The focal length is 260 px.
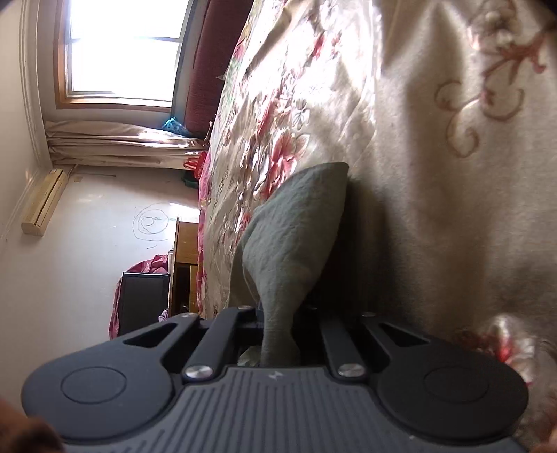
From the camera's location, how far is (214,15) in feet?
4.726

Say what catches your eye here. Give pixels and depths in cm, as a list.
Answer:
- pants [296, 237]: 11.3 cm

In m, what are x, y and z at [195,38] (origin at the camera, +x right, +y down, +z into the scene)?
(-0.683, -1.686, 1.675)

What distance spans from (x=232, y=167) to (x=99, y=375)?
635 millimetres

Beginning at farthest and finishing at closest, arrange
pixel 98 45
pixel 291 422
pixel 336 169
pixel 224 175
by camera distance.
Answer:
1. pixel 98 45
2. pixel 224 175
3. pixel 336 169
4. pixel 291 422

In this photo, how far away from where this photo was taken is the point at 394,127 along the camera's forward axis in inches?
4.78

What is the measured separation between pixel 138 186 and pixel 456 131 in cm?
290.9

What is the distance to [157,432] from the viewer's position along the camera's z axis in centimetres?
3.4

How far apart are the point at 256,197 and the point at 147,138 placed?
2.417 metres

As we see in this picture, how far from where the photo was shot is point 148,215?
7.724 feet

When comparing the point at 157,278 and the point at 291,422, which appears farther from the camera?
the point at 157,278

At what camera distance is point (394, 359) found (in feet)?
0.186

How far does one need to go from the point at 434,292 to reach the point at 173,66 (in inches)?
105.29

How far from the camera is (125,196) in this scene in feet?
7.803

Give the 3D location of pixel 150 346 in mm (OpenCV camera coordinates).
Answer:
(-38, 34, 68)

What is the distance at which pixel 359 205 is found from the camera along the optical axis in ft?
0.497

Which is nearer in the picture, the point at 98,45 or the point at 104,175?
the point at 98,45

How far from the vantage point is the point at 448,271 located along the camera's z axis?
3.57 inches
